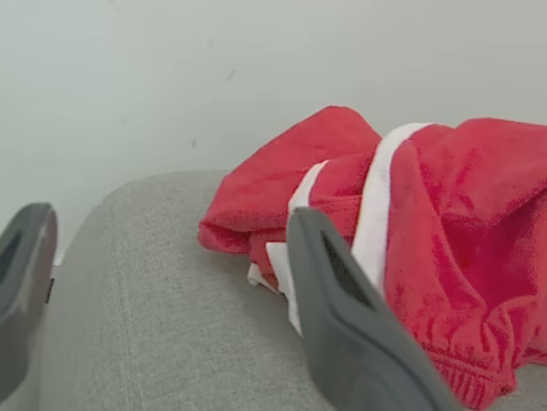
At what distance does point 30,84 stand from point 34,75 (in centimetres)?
1.1

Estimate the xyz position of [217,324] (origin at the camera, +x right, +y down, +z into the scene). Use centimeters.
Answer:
(-3.2, 6.5, 32.5)

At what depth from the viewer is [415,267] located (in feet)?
0.82

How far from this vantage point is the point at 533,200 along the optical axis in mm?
266

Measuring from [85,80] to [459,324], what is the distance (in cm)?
52.6

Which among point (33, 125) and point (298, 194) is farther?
point (33, 125)

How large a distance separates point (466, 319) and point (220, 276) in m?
0.15

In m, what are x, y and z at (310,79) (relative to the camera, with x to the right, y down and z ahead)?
(0.043, -0.155, 0.733)

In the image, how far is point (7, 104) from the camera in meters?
0.63

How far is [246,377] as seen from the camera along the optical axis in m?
0.29

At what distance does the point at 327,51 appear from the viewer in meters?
0.72

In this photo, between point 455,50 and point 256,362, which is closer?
point 256,362

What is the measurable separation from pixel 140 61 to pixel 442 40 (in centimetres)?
37.5

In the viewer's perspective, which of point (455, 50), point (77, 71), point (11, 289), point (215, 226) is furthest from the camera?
point (455, 50)

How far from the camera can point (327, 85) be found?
0.74m

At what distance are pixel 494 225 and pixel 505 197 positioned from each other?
0.01m

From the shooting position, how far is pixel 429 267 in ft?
0.83

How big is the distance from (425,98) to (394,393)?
0.76 m

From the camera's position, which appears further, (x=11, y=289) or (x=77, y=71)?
(x=77, y=71)

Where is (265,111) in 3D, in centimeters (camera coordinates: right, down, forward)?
(-1.3, -11.7, 73.7)

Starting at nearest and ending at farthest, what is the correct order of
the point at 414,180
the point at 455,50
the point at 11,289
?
the point at 11,289
the point at 414,180
the point at 455,50

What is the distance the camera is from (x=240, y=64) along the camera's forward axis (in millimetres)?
693

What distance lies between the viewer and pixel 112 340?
0.33m
